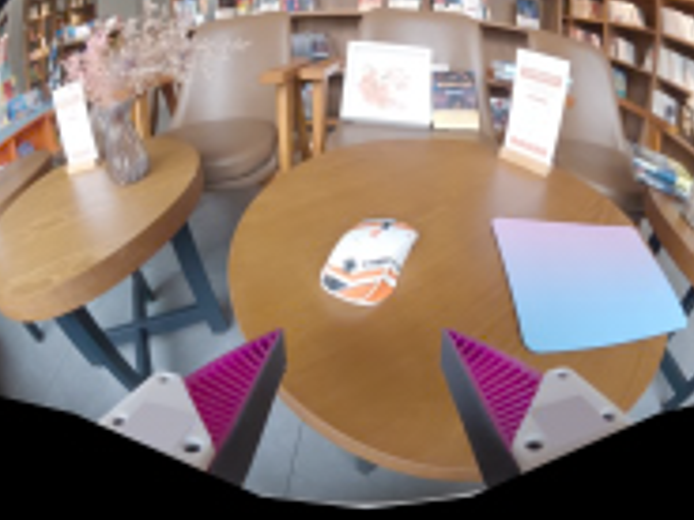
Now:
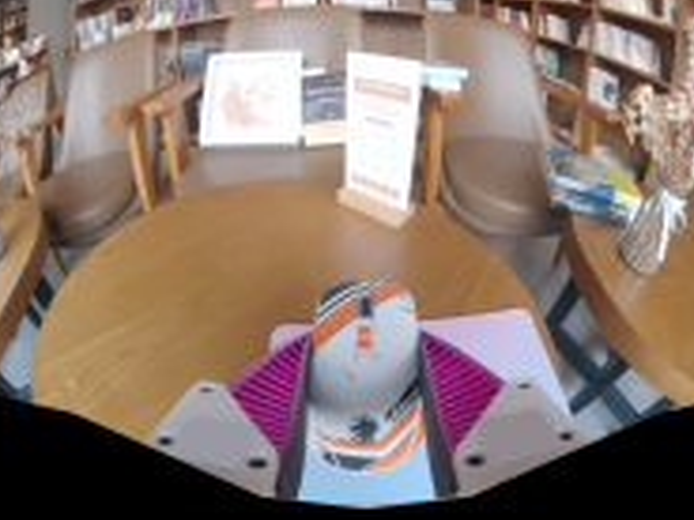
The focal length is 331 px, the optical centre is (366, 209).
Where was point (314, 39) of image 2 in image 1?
[440, 40]
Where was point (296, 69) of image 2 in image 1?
[426, 63]
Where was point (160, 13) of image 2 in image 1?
[266, 2]
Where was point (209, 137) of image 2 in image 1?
[348, 111]
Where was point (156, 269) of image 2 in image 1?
[371, 182]
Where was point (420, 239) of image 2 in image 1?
[561, 184]
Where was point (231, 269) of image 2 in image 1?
[439, 186]
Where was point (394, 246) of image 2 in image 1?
[546, 186]
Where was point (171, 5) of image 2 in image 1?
out of view
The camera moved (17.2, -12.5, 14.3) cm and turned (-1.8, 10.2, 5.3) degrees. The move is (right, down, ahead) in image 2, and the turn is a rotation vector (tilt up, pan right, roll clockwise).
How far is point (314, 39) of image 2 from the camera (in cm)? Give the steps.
Same point in image 1: (440, 40)
Lens distortion: too large to triangulate
Estimated depth ≈ 88.7 cm
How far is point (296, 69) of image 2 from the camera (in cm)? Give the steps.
Same point in image 1: (426, 63)
Lens distortion: too large to triangulate
Estimated depth ≈ 86.1 cm
